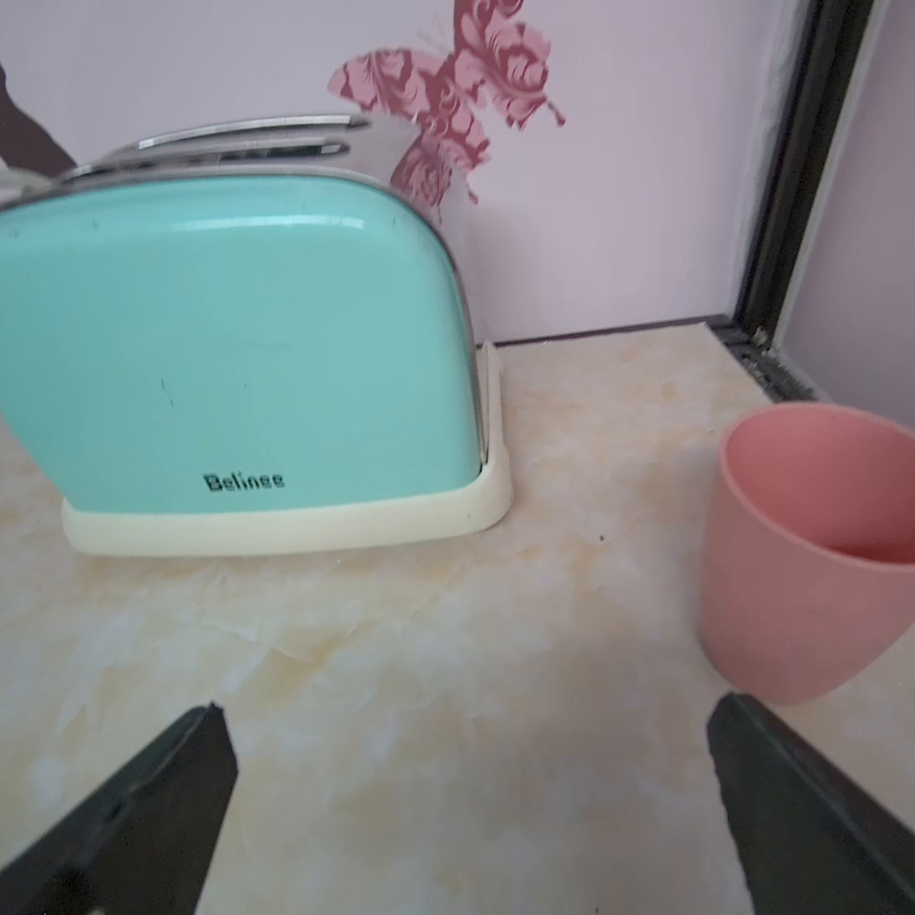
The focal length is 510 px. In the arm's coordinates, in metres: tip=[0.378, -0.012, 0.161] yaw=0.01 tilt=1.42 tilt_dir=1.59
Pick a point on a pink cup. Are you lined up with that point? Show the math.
Pink cup: pixel (849, 512)
Where the gripper would land if it went straight down: below the picture
Error right in the picture ≈ 0.147 m
Error up in the picture ≈ 0.108 m
Picture right, in the arm's axes = (cos(yaw), sin(yaw)) = (cos(0.01), sin(0.01)) = (1.000, 0.010)
Picture up, in the arm's axes = (-sin(yaw), cos(yaw)) = (-0.010, 1.000)
Move = error right * picture right + error up * picture up = 0.147 * (1.000, 0.010) + 0.108 * (-0.010, 1.000) = (0.146, 0.109) m
New position = tip + move = (0.378, -0.012) + (0.146, 0.109) = (0.524, 0.097) m
Length of the move = sqrt(0.146^2 + 0.109^2) = 0.182 m
Lined up (within 0.02 m)? 0.182 >= 0.02, so no
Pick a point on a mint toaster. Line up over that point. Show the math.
Mint toaster: pixel (208, 316)
Where the gripper would land if it went straight down: below the picture
Error right in the picture ≈ -0.118 m
Error up in the picture ≈ 0.168 m
Picture right, in the arm's axes = (cos(yaw), sin(yaw)) = (cos(0.01), sin(0.01)) = (1.000, 0.010)
Picture up, in the arm's axes = (-sin(yaw), cos(yaw)) = (-0.010, 1.000)
Move = error right * picture right + error up * picture up = -0.118 * (1.000, 0.010) + 0.168 * (-0.010, 1.000) = (-0.120, 0.167) m
New position = tip + move = (0.378, -0.012) + (-0.120, 0.167) = (0.258, 0.155) m
Length of the move = sqrt((-0.120)^2 + 0.167^2) = 0.206 m
Lined up before moving (within 0.02 m)? 0.206 >= 0.02, so no
